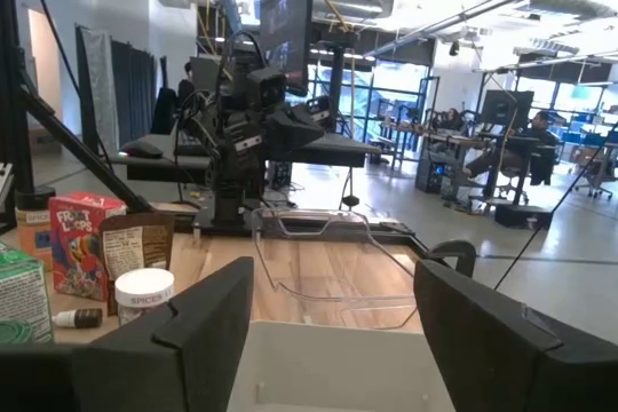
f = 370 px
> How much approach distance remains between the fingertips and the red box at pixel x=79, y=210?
Around 0.304 meters forward.
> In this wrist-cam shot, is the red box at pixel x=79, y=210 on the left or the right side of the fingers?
The red box at pixel x=79, y=210? left.
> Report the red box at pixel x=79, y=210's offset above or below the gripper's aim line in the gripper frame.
The up/down offset of the red box at pixel x=79, y=210 from the tool axis, in the gripper's own frame, is 0.097 meters down.
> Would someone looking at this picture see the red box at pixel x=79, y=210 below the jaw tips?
No.
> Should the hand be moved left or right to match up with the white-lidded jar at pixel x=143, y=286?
Easy: left.
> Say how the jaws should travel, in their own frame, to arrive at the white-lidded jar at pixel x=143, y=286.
Move the gripper 0.139 meters left, 0.104 meters down and 0.154 meters forward.
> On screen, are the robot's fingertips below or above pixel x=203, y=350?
The robot's fingertips appear above pixel x=203, y=350 in the photo.
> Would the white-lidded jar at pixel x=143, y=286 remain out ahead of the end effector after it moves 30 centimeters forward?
No
